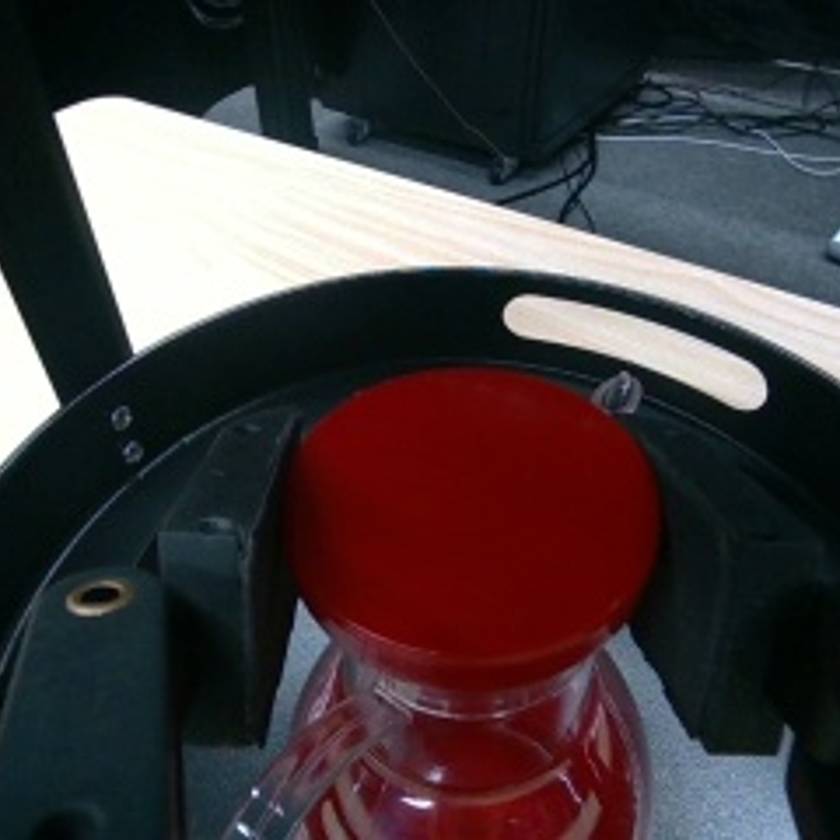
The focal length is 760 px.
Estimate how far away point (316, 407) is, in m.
0.272
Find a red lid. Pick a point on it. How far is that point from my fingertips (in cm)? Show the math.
Where the fingertips would meet: at (447, 463), depth ≈ 11.2 cm
Red lid: at (474, 516), depth ≈ 8.1 cm
Ahead = object depth - fingertip depth = 8.1 - 11.2 = -3.1 cm
Right of the fingertips ≈ 0.0 cm
Down from the fingertips ≈ 0.4 cm
Total distance = √(ahead² + right² + down²) = √((-3.1)² + 0.0² + 0.4²) = 3.1 cm
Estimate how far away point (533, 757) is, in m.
0.091
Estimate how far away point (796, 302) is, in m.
0.309
